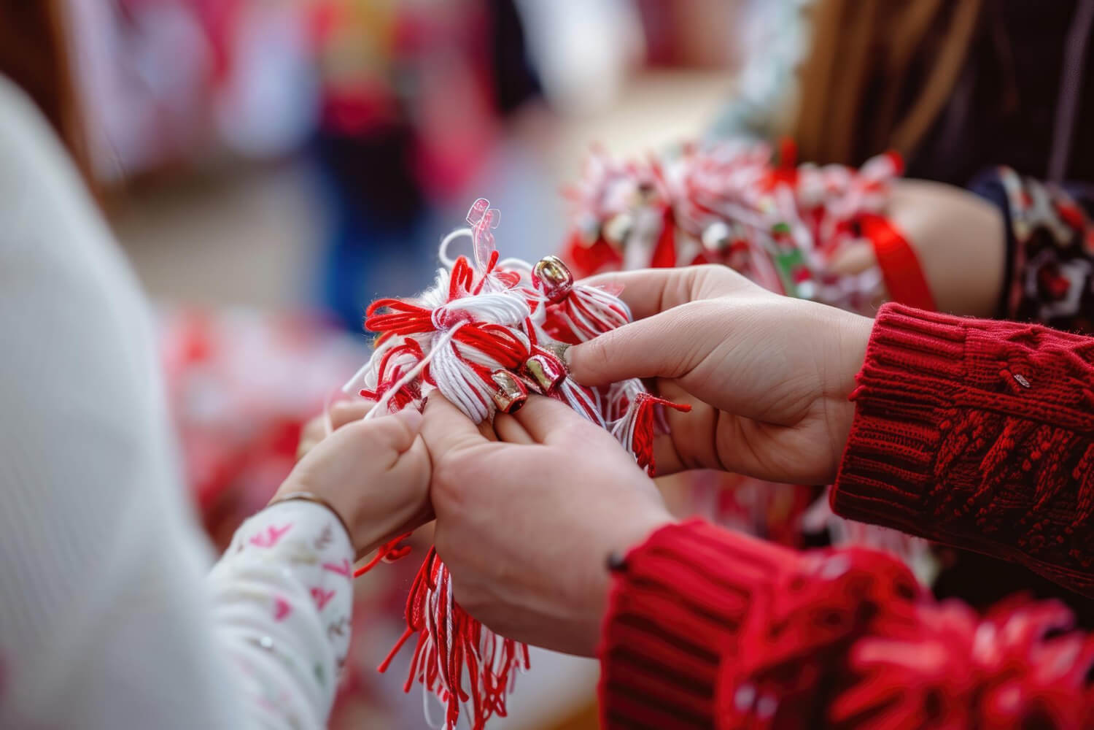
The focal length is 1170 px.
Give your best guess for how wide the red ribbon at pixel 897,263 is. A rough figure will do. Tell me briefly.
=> About 20 mm across.
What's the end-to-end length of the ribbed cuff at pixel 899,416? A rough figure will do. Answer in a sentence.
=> I'd guess 89 mm.
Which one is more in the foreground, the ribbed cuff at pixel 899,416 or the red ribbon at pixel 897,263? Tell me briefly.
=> The ribbed cuff.
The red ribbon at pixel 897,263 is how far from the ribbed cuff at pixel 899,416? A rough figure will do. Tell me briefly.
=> Approximately 161 mm.
